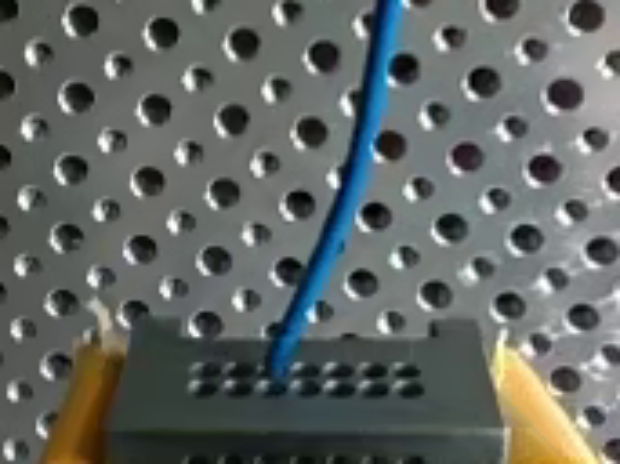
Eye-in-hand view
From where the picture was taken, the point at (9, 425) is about 0.32 m away.
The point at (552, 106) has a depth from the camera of 0.27 m.
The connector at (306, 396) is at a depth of 0.12 m.
